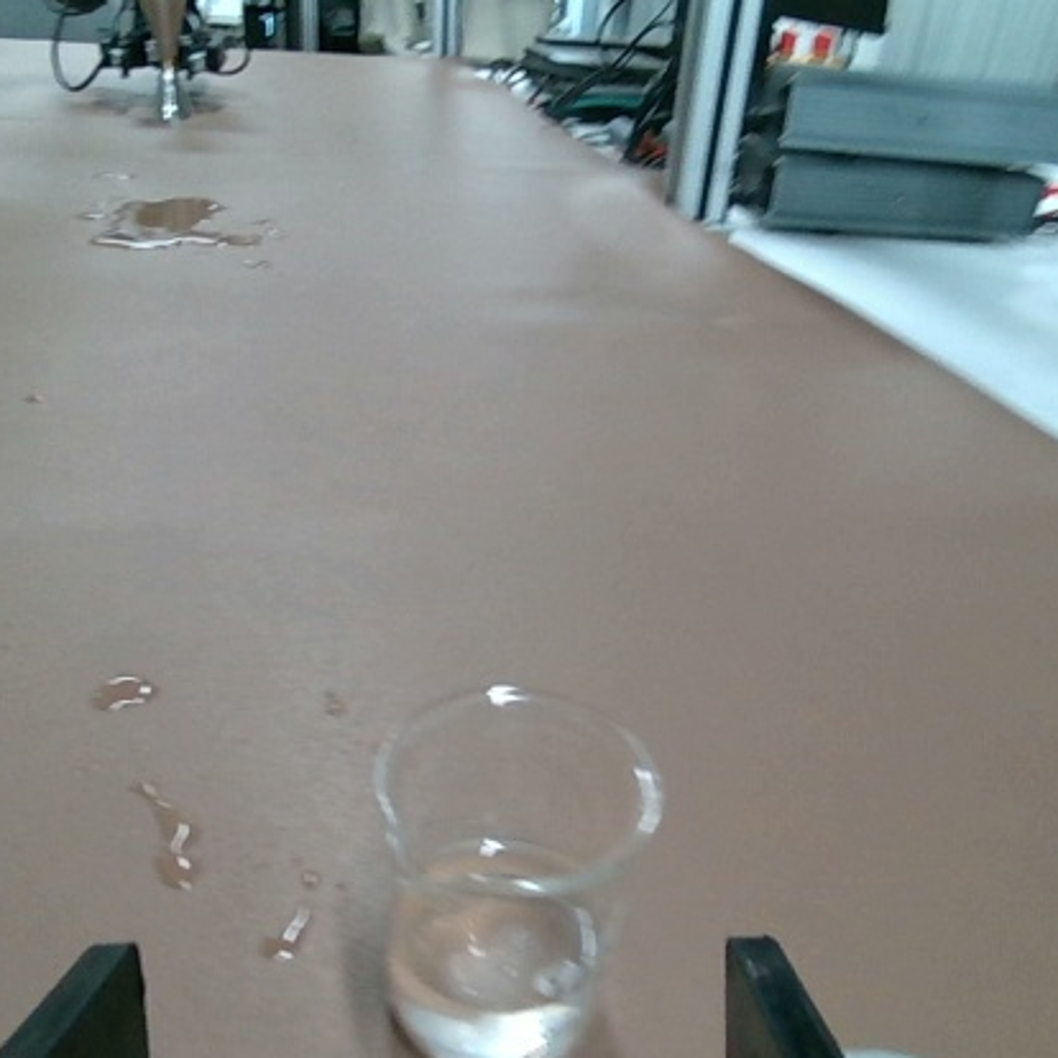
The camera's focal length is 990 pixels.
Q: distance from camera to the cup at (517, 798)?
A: 25.4 cm
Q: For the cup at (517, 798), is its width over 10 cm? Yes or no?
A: no
